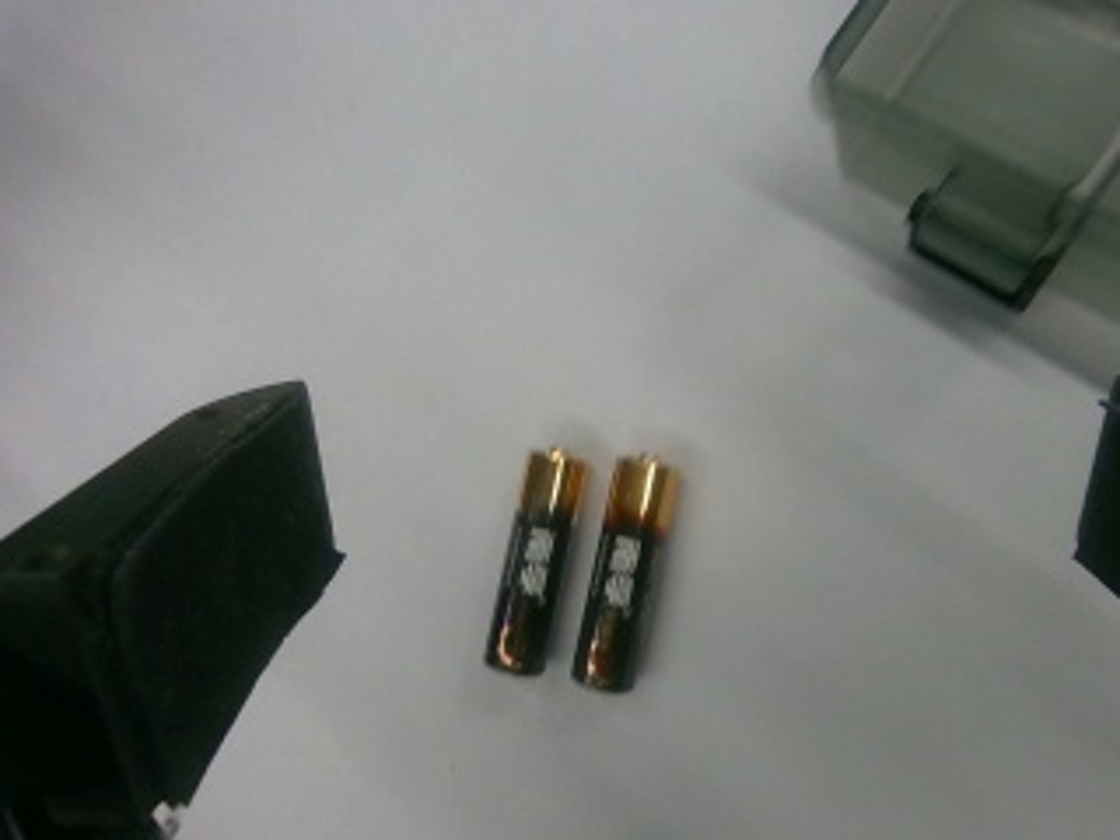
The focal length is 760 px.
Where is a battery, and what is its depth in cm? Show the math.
Pixel: (551, 488)
Opposite edges: (511, 669), (561, 450)
Size in pixels = sqrt((561 - 511)^2 + (669 - 450)^2) = 225 px
Real size ≈ 4.9 cm
Distance from the camera = focal length * real size / size in pixels = 760 * 4.9 / 225 = 16.6 cm
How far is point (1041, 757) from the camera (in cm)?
14.5
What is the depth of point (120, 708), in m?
0.057
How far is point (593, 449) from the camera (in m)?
0.179
